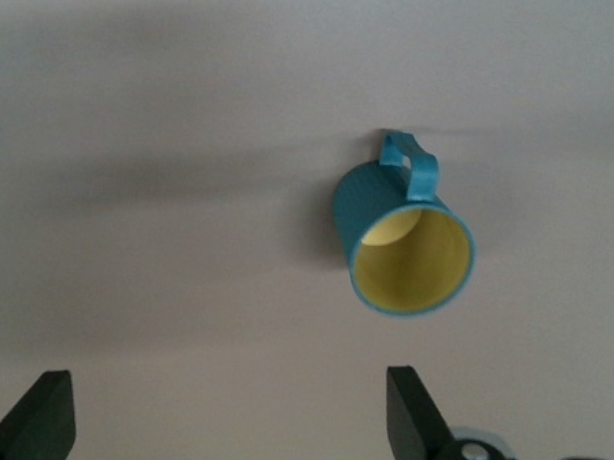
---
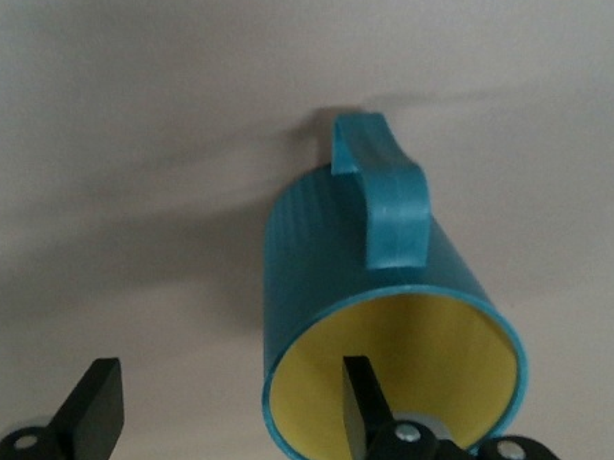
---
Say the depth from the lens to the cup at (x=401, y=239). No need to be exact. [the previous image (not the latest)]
Maybe 439 mm.
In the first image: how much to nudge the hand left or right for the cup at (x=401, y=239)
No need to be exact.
I'd say 123 mm right.
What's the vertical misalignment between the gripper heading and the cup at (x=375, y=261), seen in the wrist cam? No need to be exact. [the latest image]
Target offset 37 mm up.
